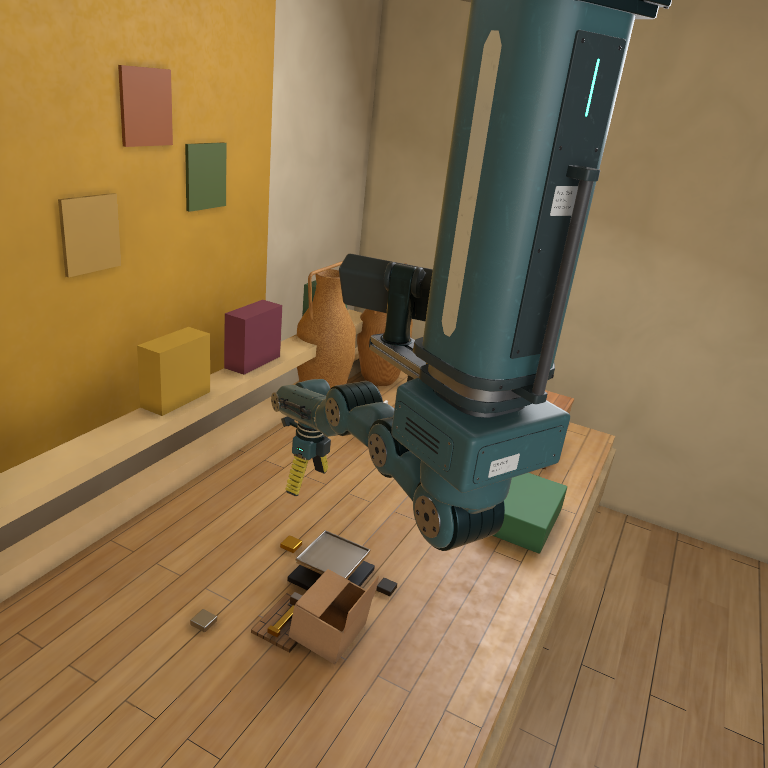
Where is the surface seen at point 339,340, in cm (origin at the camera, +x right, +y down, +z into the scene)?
(-18.2, -17.8, 270.3)

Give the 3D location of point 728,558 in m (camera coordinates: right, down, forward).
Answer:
(1.863, 0.944, 3.571)

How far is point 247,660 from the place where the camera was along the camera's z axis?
1.618m

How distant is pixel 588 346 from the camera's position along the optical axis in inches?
142.71

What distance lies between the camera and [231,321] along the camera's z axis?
2309mm

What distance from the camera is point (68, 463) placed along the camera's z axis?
1.754 meters

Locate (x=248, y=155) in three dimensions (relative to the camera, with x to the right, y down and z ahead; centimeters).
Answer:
(-57.9, -97.7, 282.2)

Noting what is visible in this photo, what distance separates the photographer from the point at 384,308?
1.062 m

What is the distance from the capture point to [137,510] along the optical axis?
207.3cm

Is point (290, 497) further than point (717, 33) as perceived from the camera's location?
No

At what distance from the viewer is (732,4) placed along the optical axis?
284.7cm

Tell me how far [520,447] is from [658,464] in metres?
3.147

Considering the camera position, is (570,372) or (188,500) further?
(570,372)

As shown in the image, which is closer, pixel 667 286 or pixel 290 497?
pixel 290 497

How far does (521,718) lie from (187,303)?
82.91 inches

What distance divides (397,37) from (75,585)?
311.8 centimetres

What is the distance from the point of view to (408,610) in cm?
183.0

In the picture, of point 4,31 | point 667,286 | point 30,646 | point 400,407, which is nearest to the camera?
point 400,407

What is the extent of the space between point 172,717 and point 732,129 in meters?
3.183

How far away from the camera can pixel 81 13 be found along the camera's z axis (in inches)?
77.53

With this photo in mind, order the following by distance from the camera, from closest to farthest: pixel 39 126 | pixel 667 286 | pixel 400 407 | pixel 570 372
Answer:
pixel 400 407, pixel 39 126, pixel 667 286, pixel 570 372

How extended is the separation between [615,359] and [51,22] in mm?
2923

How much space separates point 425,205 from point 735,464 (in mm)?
2189
